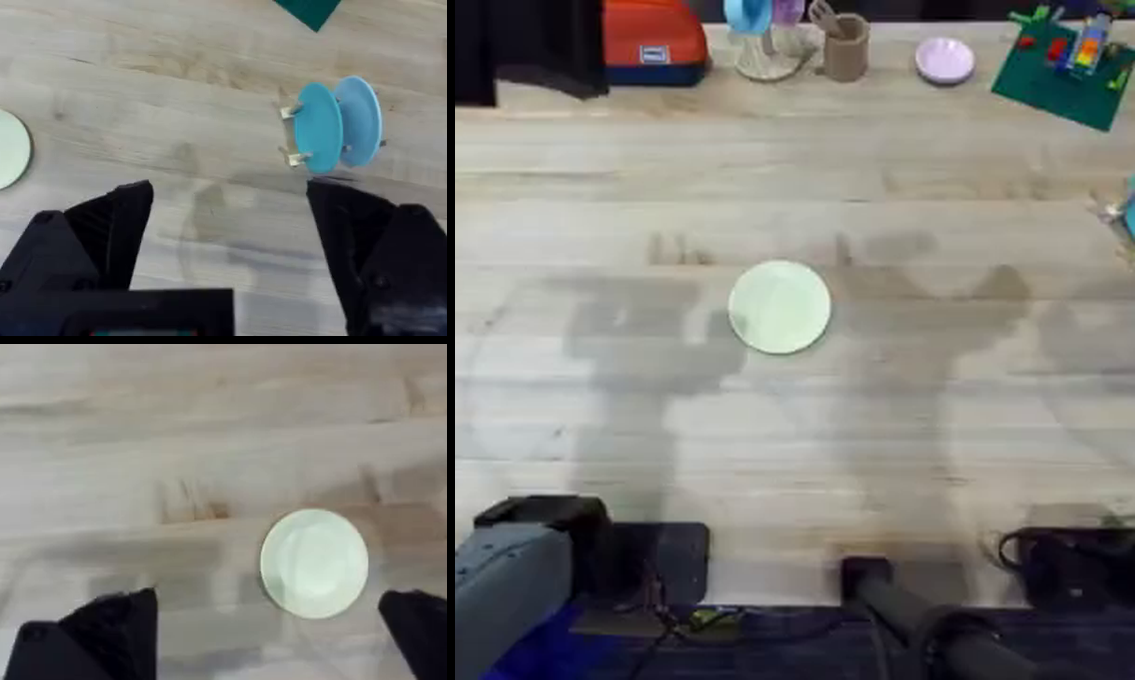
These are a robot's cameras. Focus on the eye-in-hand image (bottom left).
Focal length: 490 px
<question>depth from camera for the cream plate at 313,563
Report lengths in centimeters. Round it. Don't use digits.</question>
<answer>fifty-two centimetres</answer>
<question>Looking at the picture, what's the actual width of the cream plate at 313,563? Report lengths in centimeters. Round it. Don't use digits.</question>
<answer>twelve centimetres</answer>
